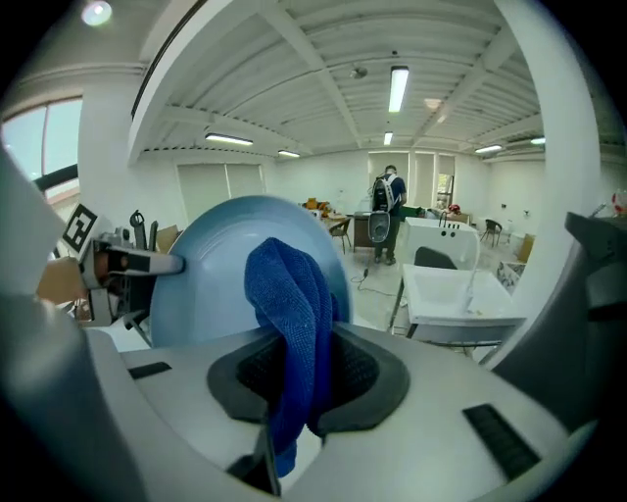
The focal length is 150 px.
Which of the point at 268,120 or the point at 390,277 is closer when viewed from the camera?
the point at 390,277

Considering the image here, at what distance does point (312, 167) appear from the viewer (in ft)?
16.926

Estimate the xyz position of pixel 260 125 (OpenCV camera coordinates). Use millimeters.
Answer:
(-1164, -2792, 2670)

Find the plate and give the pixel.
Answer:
(205, 276)

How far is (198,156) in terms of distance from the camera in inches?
123.41

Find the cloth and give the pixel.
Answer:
(288, 304)

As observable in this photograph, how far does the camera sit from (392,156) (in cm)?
433.1

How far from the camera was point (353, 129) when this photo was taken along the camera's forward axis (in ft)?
10.001

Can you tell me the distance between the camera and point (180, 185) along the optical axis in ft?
9.761

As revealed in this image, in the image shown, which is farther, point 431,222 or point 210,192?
point 210,192

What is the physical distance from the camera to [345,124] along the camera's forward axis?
9.601 feet

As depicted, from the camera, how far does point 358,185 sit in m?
4.956

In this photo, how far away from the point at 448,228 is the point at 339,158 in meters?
4.187

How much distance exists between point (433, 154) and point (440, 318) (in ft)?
20.262

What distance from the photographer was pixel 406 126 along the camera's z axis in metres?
2.806

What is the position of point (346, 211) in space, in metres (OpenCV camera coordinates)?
(1.315, -1.408, 5.428)

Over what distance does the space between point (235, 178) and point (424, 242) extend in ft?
18.938

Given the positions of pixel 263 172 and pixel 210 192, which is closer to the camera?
pixel 210 192

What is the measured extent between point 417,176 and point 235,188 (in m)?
6.487
